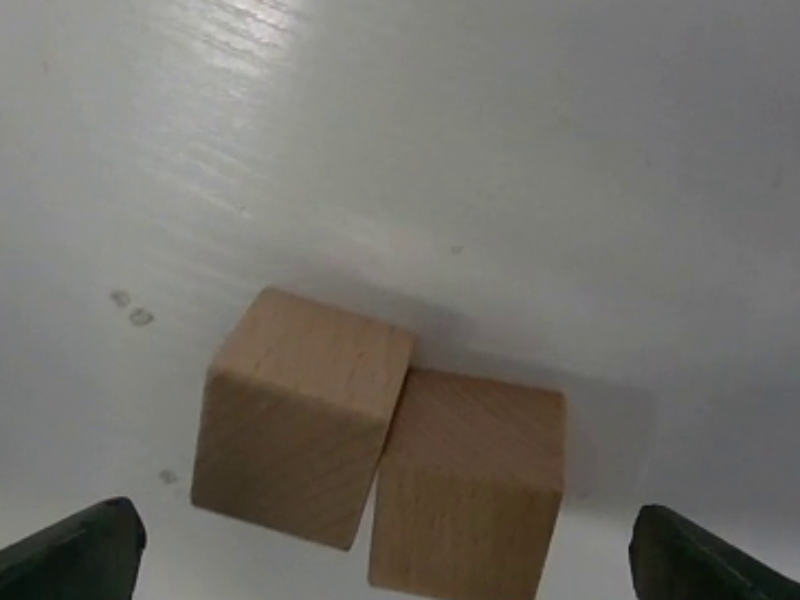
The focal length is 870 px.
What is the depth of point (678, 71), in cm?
12.7
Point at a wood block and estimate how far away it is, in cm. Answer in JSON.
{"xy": [304, 379], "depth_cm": 14.4}
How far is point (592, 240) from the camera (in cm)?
14.3
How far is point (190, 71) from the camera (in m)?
0.138
